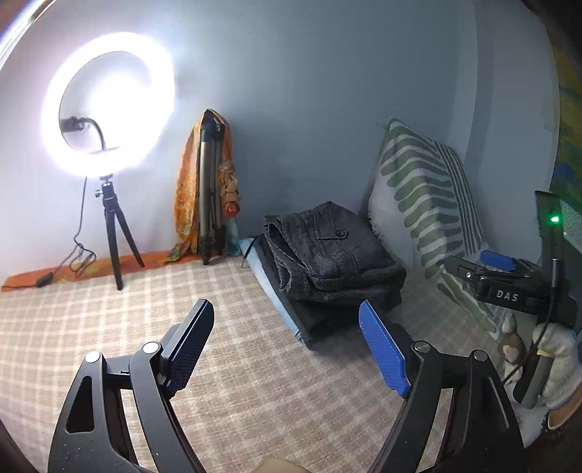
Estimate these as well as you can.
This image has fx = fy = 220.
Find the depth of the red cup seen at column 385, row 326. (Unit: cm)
No red cup visible
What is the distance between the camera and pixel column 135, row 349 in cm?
25.9 cm
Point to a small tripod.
column 111, row 223
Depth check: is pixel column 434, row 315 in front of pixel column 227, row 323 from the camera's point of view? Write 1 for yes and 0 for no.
0
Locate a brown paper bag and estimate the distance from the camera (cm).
Not in view
